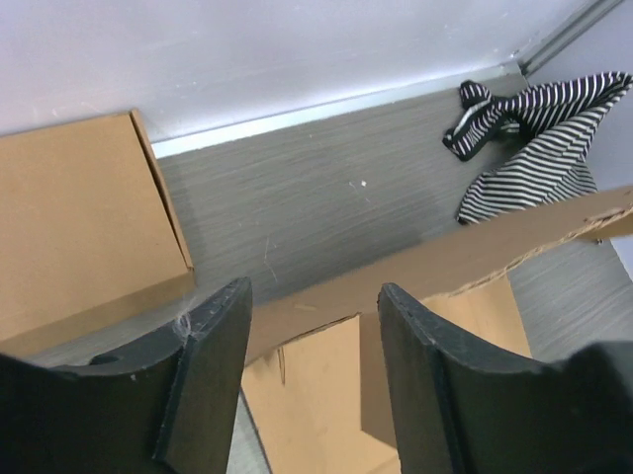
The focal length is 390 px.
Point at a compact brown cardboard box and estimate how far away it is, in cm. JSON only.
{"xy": [95, 254], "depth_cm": 35.3}
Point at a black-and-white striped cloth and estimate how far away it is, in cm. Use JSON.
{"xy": [557, 116], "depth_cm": 57.3}
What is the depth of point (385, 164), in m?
0.549
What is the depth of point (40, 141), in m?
0.363
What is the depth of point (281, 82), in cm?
46.8
